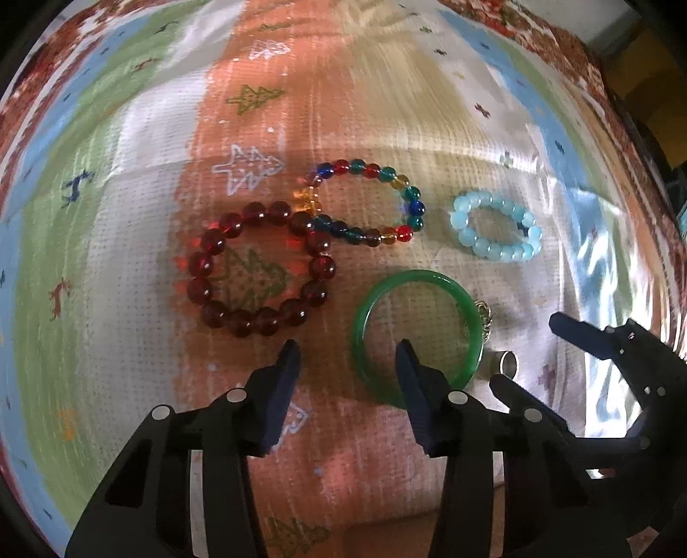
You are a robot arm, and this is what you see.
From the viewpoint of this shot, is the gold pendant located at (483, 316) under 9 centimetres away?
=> No.
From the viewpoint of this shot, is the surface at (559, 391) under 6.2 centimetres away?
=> No.
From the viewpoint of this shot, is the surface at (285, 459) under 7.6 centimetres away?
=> No.
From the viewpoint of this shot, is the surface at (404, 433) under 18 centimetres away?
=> Yes.
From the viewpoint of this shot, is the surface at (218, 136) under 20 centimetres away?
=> Yes.
